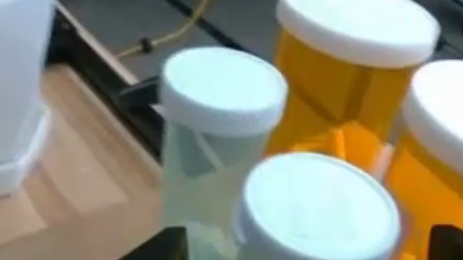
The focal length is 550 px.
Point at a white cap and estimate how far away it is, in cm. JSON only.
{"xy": [350, 17], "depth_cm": 14.5}
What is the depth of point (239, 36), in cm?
253.6
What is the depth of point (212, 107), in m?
0.108
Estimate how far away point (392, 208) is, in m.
0.092
